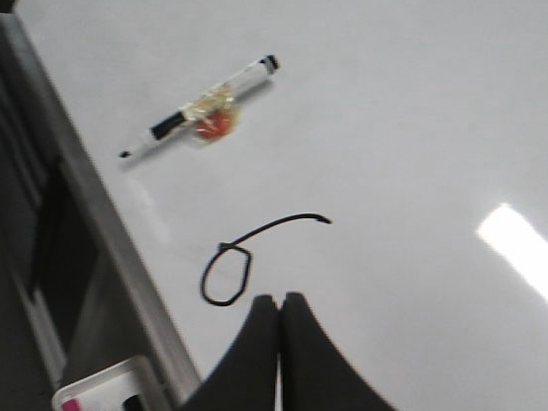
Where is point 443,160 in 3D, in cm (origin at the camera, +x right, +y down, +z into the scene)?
(12.1, -3.2, 34.3)

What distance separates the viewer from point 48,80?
46.0 centimetres

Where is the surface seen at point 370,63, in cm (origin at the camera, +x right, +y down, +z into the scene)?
(7.7, -11.4, 38.6)

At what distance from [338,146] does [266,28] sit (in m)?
0.137

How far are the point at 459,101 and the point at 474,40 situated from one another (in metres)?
0.054

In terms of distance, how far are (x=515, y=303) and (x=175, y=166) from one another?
0.265 metres

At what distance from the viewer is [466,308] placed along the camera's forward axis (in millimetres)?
305

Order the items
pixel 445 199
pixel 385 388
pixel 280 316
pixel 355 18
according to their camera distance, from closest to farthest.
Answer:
pixel 280 316 < pixel 385 388 < pixel 445 199 < pixel 355 18

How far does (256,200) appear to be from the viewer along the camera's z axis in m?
0.367

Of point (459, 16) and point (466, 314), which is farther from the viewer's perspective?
point (459, 16)

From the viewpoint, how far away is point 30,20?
0.504 metres

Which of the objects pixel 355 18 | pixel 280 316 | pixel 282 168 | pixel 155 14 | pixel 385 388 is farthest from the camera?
pixel 155 14

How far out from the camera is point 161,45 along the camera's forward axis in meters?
0.447

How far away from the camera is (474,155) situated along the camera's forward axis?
33.8 cm

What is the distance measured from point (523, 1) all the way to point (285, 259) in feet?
0.877

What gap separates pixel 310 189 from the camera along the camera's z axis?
36.0 cm

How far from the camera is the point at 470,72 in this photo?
0.361 m

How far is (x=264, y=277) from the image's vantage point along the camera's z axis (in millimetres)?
343

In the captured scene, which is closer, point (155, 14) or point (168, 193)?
point (168, 193)

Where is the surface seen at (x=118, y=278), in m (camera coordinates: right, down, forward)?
(-0.118, 0.055, 0.370)

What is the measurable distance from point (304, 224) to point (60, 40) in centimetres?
32.0

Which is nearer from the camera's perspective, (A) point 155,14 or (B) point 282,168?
(B) point 282,168

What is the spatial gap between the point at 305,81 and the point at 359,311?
0.190 m
